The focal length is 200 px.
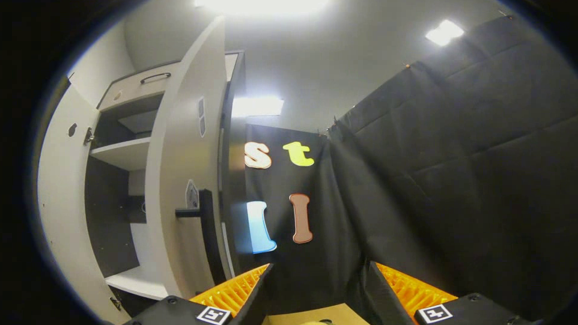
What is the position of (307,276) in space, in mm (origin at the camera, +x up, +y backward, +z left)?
(-667, -838, -74)

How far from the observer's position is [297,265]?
2.775ft

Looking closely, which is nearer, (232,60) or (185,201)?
(185,201)

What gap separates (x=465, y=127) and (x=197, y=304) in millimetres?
863

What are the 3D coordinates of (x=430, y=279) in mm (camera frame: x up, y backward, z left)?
(-573, -516, -603)

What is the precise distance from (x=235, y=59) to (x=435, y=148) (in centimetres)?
81.2

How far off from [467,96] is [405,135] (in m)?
0.378

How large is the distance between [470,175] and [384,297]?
71.7 centimetres

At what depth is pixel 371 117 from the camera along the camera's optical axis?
0.994m

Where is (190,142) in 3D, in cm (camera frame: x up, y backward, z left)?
(3.2, -21.8, 12.4)

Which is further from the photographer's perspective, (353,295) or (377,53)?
(377,53)

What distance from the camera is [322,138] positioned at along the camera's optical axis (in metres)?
1.432

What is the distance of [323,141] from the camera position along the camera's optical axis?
4.624 feet

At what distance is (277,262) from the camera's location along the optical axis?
81.5 cm

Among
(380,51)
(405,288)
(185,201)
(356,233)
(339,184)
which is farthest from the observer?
(380,51)

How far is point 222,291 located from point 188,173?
0.518ft

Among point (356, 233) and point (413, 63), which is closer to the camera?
point (413, 63)

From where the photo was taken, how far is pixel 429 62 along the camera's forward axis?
0.617m

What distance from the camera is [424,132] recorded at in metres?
0.676

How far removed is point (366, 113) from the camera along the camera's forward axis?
1031 mm

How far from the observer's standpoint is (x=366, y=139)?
1.030 metres

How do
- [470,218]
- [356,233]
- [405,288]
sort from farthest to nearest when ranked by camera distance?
[356,233] > [470,218] > [405,288]

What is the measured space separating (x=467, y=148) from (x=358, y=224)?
2.390 ft
